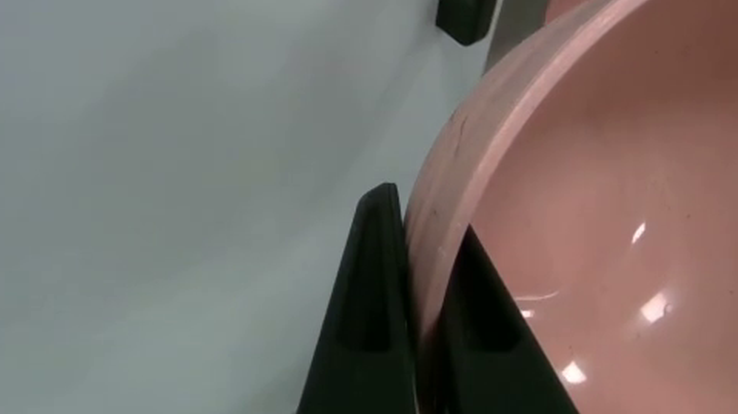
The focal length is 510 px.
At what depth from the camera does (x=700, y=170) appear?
0.513ft

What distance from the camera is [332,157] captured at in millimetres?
255

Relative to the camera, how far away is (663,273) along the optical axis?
0.548 feet

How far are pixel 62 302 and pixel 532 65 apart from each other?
20.7 cm

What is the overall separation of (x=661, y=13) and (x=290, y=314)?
0.29 metres

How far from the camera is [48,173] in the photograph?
0.17 metres

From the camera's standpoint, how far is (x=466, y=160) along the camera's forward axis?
3.68 inches

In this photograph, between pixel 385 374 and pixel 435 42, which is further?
pixel 435 42

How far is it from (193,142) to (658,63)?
0.511ft

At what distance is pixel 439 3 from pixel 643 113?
4.17 inches

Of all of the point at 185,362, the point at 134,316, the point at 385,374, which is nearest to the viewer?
the point at 385,374

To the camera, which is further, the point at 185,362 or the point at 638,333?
the point at 185,362

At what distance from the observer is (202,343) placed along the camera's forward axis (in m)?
0.31

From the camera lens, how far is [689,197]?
0.16m

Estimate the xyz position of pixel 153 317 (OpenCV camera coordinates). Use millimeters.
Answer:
(-111, 57, 257)

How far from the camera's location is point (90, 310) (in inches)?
8.81

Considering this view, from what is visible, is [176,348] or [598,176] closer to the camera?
[598,176]

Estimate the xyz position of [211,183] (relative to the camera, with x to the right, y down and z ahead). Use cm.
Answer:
(-6.7, -1.0, 21.6)

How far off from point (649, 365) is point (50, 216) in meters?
0.21

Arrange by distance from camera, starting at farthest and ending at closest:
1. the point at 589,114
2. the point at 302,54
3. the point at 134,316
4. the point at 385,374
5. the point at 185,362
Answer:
the point at 185,362 → the point at 134,316 → the point at 302,54 → the point at 589,114 → the point at 385,374

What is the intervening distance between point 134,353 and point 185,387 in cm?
7.6

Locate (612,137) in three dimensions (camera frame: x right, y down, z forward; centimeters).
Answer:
(7.3, -2.1, 15.3)

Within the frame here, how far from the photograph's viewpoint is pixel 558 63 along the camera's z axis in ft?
0.29
